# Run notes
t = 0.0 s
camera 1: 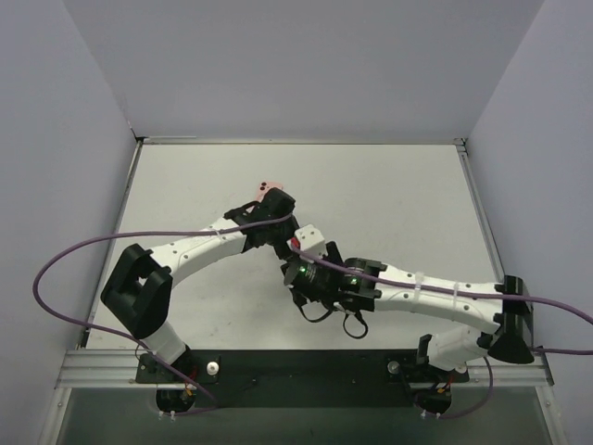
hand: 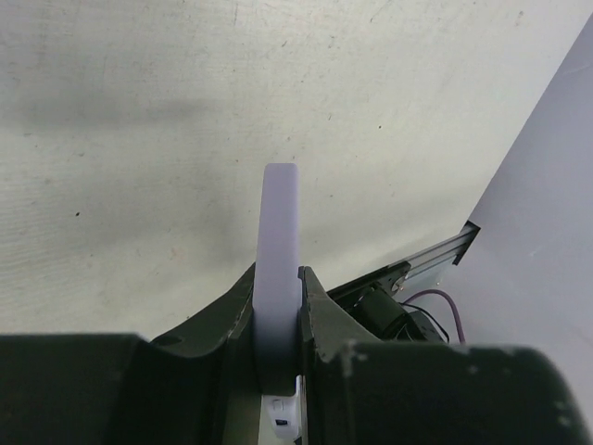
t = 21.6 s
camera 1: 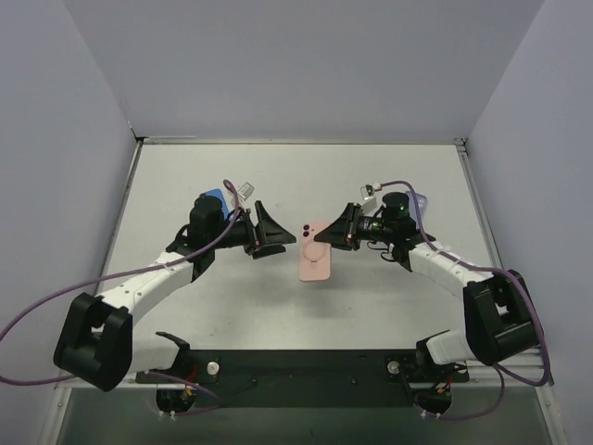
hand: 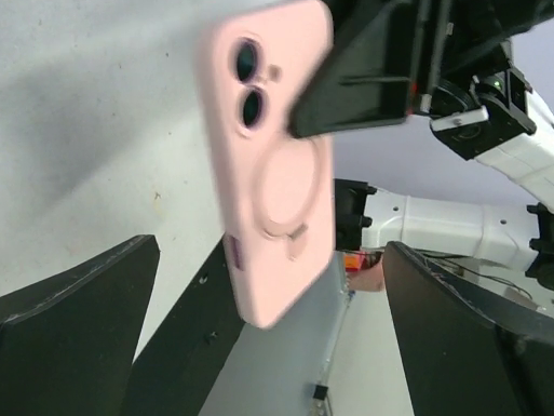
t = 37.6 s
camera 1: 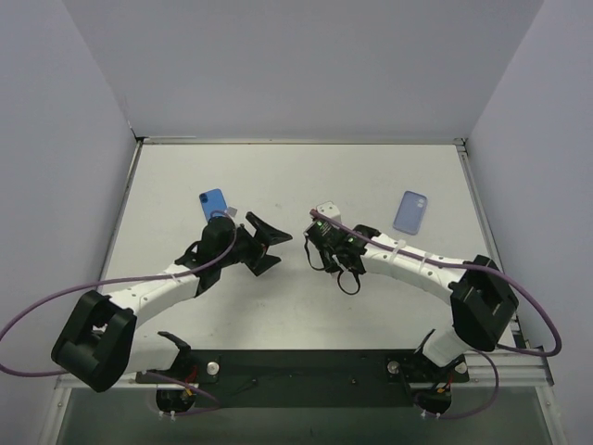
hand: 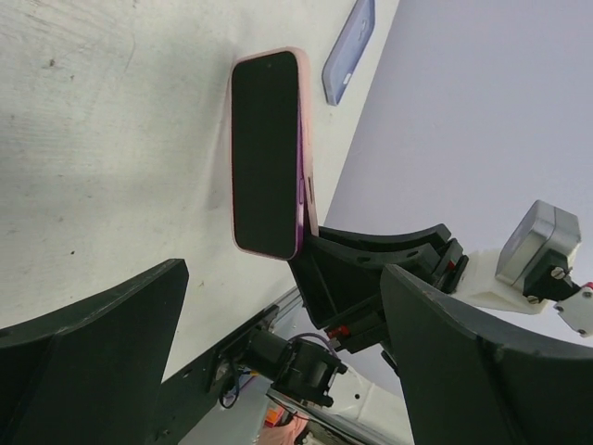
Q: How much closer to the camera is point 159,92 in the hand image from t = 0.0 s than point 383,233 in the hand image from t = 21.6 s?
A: 33.6 cm
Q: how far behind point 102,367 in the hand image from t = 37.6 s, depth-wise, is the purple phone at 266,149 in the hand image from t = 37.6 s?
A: 18.3 cm
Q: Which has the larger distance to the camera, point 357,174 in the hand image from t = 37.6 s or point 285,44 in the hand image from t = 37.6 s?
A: Point 357,174 in the hand image from t = 37.6 s
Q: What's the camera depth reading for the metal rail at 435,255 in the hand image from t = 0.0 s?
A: 61.6 cm
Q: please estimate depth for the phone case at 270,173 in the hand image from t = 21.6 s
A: 18.2 cm
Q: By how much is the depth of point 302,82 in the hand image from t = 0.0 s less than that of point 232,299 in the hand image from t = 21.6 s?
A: 29.7 cm
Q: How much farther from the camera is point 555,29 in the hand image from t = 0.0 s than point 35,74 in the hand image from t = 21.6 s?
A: 13.3 cm
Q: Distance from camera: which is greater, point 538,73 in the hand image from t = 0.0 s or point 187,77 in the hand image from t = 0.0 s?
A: Point 538,73 in the hand image from t = 0.0 s
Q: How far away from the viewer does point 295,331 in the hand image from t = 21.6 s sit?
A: 74.9 cm
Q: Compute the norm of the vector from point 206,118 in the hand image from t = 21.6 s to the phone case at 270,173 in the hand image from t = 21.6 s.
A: 4.1 cm
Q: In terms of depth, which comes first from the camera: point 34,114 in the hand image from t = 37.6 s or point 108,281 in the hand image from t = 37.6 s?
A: Point 34,114 in the hand image from t = 37.6 s
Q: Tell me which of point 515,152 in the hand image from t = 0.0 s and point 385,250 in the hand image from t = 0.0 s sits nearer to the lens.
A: Point 385,250 in the hand image from t = 0.0 s
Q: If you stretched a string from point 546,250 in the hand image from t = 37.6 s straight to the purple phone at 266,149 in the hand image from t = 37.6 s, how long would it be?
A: 18.5 cm
